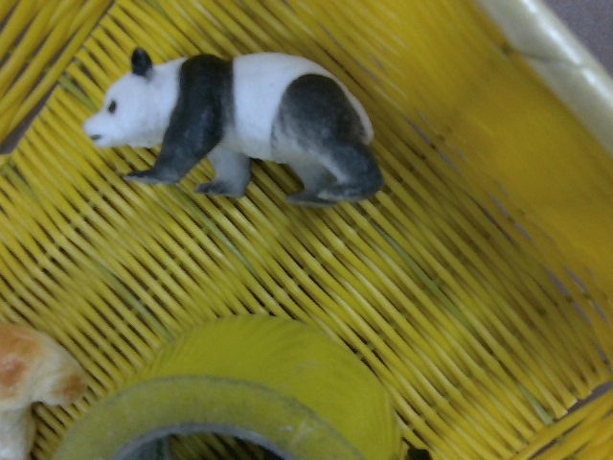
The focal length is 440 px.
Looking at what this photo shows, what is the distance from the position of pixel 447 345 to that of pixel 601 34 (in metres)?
0.117

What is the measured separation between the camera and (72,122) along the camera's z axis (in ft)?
0.536

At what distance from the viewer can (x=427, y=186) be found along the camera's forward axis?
0.499ft

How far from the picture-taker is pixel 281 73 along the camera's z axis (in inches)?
4.97

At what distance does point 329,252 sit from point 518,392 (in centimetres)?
8.4

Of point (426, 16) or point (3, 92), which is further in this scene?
point (3, 92)

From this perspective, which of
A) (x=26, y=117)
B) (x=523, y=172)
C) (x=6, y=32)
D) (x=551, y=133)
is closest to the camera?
(x=551, y=133)

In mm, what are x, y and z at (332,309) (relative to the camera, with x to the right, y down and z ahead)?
(10, 30, 162)

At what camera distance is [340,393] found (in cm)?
13.6

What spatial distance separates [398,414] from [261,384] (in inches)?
2.73

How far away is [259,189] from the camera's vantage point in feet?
0.523

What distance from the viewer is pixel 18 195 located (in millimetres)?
171

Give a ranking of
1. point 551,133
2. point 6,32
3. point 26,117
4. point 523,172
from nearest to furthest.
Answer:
1. point 551,133
2. point 523,172
3. point 6,32
4. point 26,117

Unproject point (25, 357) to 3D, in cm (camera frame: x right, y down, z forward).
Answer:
(-9.8, 4.5, 15.4)

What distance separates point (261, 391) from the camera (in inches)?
4.69

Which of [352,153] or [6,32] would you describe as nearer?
[352,153]

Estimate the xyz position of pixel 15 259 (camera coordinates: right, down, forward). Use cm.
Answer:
(-11.6, 1.2, 17.6)

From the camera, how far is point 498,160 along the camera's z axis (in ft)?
0.409

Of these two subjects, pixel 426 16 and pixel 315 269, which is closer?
pixel 426 16

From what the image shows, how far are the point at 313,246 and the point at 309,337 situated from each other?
0.106 ft

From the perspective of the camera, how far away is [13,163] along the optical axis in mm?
171

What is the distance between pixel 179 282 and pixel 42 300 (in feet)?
0.190

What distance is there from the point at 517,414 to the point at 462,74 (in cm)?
12.3
